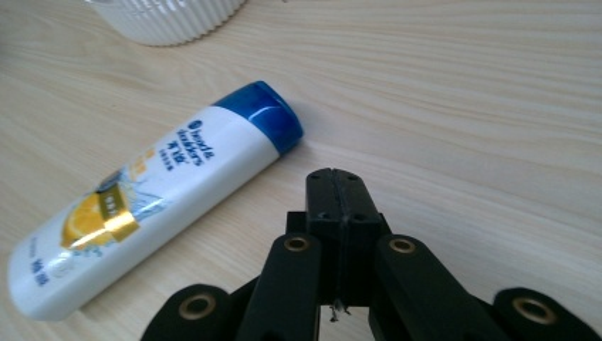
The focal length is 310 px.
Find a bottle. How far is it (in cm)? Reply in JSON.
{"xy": [154, 196], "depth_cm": 15.7}
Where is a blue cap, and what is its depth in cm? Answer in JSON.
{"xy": [256, 103], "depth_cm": 17.0}
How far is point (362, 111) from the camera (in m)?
0.192
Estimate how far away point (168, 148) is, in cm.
16.9
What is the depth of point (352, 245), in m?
0.076
